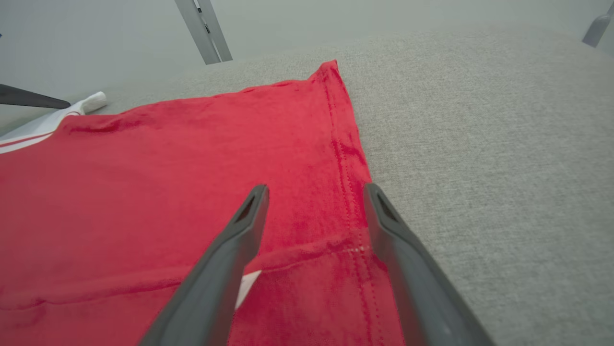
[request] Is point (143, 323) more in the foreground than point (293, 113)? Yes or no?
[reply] yes
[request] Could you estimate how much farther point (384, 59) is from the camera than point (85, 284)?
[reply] around 120 mm
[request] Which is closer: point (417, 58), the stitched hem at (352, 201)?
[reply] the stitched hem at (352, 201)
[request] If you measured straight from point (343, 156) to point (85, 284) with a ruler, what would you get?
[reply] around 162 mm
